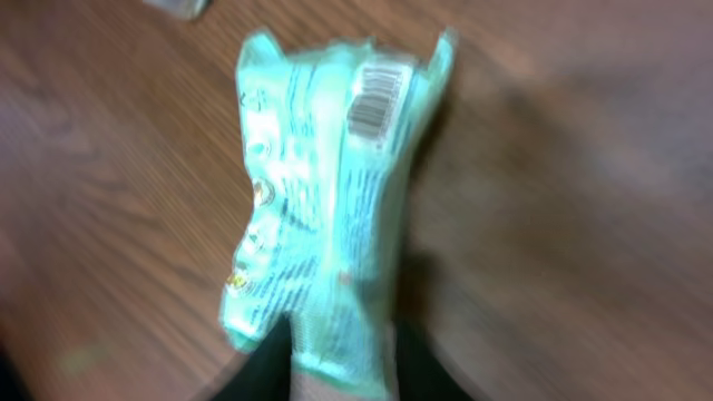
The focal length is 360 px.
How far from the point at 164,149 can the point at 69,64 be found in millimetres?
100

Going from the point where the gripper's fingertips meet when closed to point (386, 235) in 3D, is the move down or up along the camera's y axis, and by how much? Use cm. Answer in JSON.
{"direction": "up", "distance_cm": 2.3}

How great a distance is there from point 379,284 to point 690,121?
101 mm

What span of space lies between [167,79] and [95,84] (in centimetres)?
6.3

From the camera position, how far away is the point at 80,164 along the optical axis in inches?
8.88

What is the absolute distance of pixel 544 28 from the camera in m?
0.115

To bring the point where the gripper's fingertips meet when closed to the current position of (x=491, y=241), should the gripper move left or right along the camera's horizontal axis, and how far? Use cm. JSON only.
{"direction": "right", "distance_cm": 4.9}

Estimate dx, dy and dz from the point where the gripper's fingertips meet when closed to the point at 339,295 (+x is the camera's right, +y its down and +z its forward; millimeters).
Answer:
(-4, -5, 18)

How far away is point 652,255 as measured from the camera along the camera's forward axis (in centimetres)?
10.8

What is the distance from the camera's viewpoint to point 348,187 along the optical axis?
0.363ft

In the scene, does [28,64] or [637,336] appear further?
[28,64]

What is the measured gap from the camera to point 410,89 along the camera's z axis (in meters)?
0.105

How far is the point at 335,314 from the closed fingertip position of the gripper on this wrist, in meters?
0.018

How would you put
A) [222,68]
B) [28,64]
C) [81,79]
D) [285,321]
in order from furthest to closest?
1. [28,64]
2. [81,79]
3. [222,68]
4. [285,321]

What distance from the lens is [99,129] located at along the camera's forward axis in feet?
0.704

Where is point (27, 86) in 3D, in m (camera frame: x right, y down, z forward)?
(-0.223, -0.077, 0.245)

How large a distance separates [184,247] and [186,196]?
28 millimetres

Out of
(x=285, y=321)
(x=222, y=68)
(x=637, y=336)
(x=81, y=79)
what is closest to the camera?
(x=285, y=321)

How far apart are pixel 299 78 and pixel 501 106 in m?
0.069

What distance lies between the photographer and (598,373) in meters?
0.116

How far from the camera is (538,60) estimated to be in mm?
117

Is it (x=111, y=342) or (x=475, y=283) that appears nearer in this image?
(x=475, y=283)

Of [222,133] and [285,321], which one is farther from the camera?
[222,133]

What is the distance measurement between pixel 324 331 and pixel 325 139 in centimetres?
5.9

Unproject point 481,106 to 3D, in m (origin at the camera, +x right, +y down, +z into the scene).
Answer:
(0.045, -0.032, 0.125)

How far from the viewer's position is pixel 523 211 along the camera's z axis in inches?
4.80

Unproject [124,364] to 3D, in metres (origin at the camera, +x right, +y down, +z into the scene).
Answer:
(-0.142, 0.103, 0.222)
